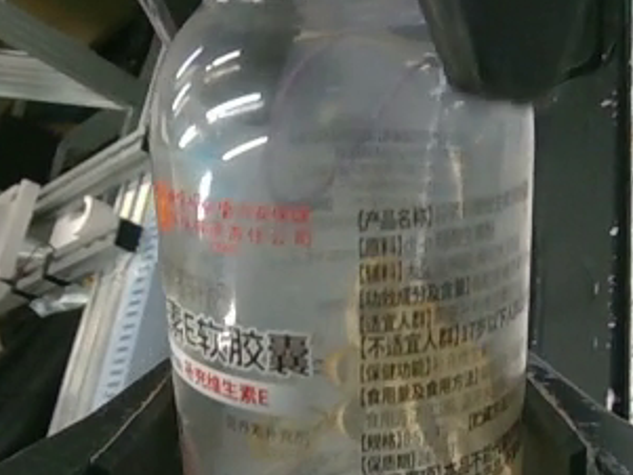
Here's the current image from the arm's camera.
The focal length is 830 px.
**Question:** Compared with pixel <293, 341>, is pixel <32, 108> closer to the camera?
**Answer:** no

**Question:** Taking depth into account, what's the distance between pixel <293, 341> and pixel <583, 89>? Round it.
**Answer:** around 0.41m

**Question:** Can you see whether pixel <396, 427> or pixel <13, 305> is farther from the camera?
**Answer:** pixel <13, 305>

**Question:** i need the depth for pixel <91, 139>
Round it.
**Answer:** around 2.74m

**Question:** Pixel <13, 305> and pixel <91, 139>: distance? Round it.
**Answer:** around 1.80m

